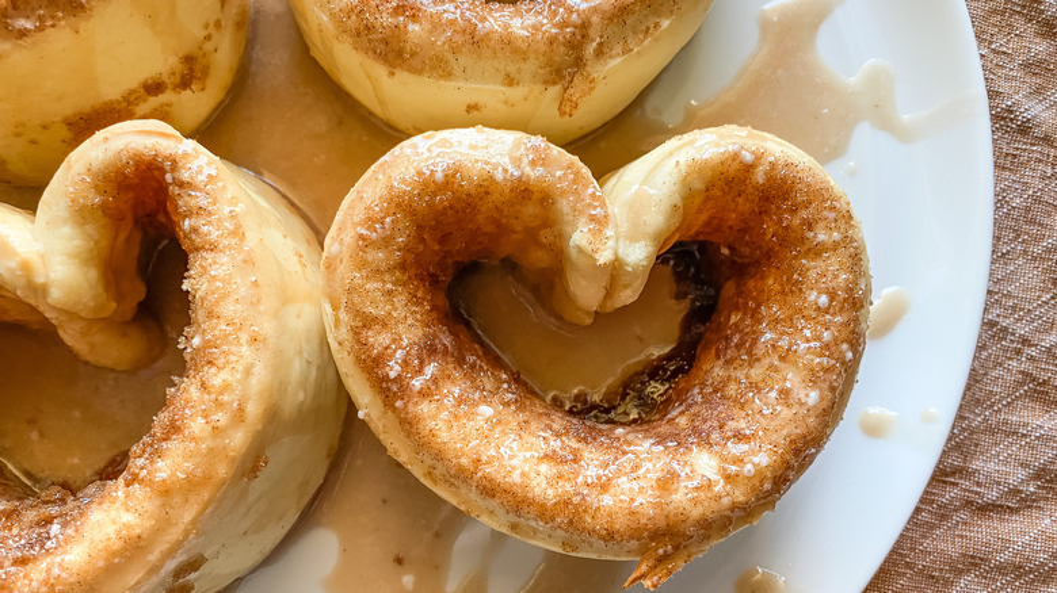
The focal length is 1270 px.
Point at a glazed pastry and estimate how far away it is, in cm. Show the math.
Position in the image: (591, 270)
Endpoints: (327, 302), (855, 359)
Size in the image = sqrt((855 - 327)**2 + (359 - 302)**2) = 531 px
True size ~ 9.2 cm
Distance from the camera = focal length * true size / size in the image = 1270 * 9.2 / 531 = 22.0 cm
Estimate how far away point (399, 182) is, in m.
0.219
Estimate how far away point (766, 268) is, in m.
0.229
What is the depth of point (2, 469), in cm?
24.2
